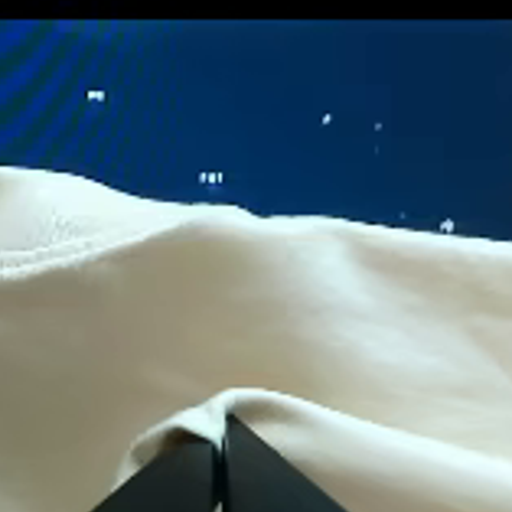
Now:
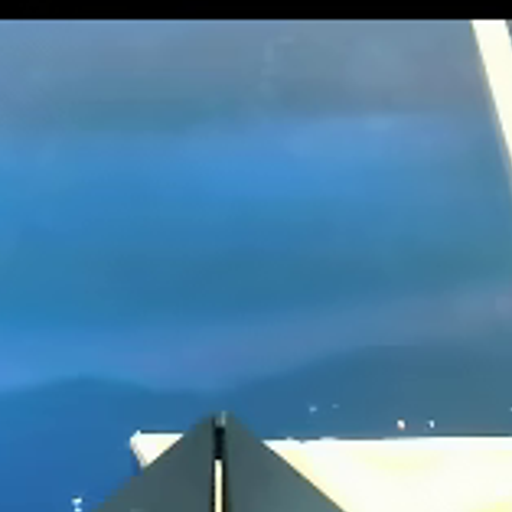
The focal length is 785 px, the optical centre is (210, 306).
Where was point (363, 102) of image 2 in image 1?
out of view
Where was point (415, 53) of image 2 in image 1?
out of view
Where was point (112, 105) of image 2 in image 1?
out of view
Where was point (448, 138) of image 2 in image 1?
out of view
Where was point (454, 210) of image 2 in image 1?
out of view
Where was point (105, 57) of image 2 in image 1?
out of view
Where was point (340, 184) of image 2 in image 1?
out of view
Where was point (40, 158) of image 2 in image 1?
out of view
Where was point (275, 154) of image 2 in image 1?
out of view
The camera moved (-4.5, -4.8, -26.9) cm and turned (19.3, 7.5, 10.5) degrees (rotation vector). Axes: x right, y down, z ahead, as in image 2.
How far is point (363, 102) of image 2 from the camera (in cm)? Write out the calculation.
Same point in image 1: out of view, so can't triangulate
Depth by eye ≈ 57.1 cm
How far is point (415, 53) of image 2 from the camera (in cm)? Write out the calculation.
Same point in image 1: out of view, so can't triangulate
Depth by eye ≈ 59.6 cm
